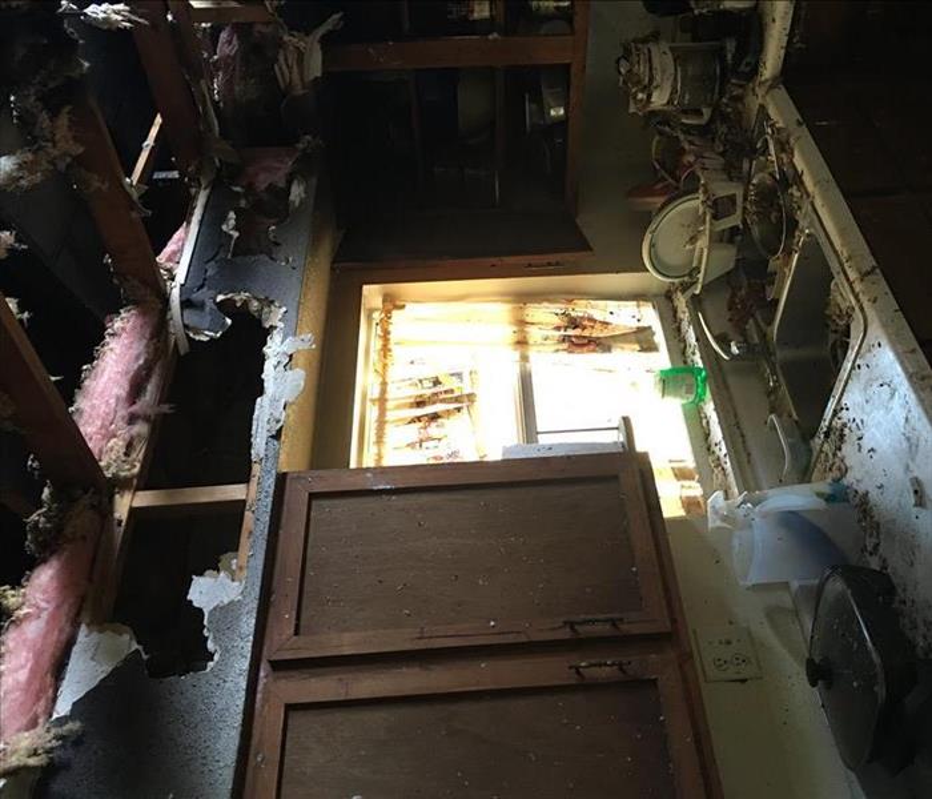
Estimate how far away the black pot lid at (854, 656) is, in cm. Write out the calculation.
Edge pixels: (858, 565), (858, 771)
Physical size ≈ 38.2 cm
Apparent size = 771 - 565 = 206 px
Focal length ≈ 820 px
Depth = focal length × physical size / apparent size = 820 × 38.2 / 206 = 152.1 cm
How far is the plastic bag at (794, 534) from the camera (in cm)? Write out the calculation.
Edge pixels: (708, 527), (856, 515)
Physical size ≈ 32.9 cm
Apparent size = √((856 - 708)² + (527 - 515)²) = 148 px
Depth = focal length × physical size / apparent size = 820 × 32.9 / 148 = 182.3 cm
